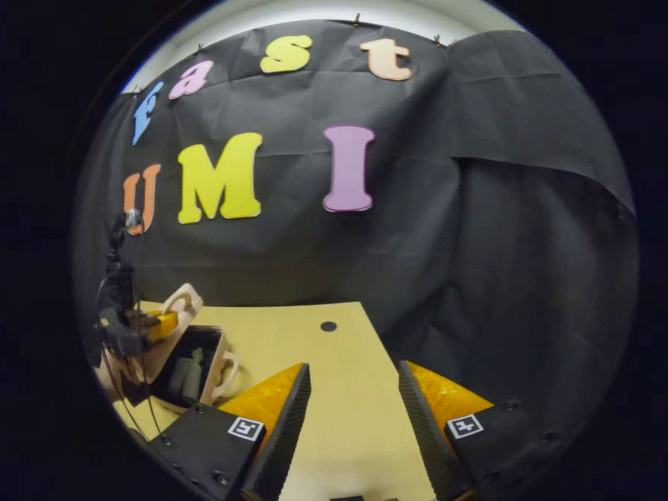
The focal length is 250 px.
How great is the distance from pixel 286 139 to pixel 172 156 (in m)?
0.447

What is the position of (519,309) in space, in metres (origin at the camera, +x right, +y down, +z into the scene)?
(0.608, 0.199, 0.617)

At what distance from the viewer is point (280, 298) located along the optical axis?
2.957ft

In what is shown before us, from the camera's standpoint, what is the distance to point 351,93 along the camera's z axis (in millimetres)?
718

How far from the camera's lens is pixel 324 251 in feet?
2.855

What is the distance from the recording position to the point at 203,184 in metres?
0.755

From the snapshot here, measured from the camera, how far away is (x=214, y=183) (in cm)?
76.0

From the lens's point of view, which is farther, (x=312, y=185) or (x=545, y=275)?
(x=312, y=185)

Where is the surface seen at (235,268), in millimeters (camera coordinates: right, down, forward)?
(-361, 65, 848)

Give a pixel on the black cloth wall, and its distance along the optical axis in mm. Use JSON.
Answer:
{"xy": [472, 234], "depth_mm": 819}

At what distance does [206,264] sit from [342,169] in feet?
2.027

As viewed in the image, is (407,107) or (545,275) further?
(407,107)

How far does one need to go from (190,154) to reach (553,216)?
3.938ft

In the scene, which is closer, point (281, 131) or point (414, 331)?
point (281, 131)

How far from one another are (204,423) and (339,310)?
83.4 cm

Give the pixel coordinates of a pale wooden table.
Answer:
[338, 405]

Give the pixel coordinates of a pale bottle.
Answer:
(183, 376)

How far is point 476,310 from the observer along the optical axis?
0.792m

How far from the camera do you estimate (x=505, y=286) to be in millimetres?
677

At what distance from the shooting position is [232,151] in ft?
2.410
